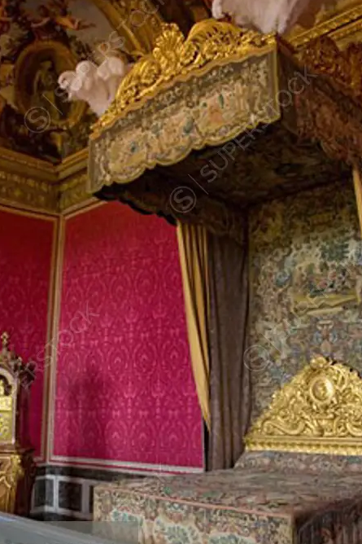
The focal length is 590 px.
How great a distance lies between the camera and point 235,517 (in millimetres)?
2771

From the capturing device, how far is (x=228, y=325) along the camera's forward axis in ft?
15.3

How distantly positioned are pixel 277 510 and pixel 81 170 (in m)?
5.17

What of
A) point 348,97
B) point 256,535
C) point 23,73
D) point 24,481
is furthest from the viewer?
point 23,73

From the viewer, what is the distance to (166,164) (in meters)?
3.43

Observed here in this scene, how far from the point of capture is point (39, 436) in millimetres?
6722

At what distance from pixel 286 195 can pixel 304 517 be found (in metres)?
2.75

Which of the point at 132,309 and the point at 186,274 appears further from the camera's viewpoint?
the point at 132,309

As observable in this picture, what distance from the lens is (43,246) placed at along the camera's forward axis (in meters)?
7.13

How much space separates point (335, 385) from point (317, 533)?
1649 millimetres

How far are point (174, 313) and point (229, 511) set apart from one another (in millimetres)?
3005

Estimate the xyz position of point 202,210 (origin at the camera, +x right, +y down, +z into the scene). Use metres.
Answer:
(0.16, -0.46, 4.51)

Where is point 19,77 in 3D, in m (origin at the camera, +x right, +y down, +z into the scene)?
(-1.79, -2.15, 6.70)

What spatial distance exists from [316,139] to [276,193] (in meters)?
1.54

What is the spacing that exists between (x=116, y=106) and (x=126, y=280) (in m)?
2.77

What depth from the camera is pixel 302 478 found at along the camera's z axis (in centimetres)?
372

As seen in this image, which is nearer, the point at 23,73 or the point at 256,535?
the point at 256,535

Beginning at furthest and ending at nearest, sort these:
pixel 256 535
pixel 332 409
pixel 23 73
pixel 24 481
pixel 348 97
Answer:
pixel 23 73 → pixel 24 481 → pixel 332 409 → pixel 348 97 → pixel 256 535

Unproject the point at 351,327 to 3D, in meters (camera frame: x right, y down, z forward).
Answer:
(1.23, 0.40, 4.27)

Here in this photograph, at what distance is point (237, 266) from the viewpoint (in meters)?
4.88

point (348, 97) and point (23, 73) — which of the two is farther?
point (23, 73)

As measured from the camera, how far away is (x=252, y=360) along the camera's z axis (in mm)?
4738

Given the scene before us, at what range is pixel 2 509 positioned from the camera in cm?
505
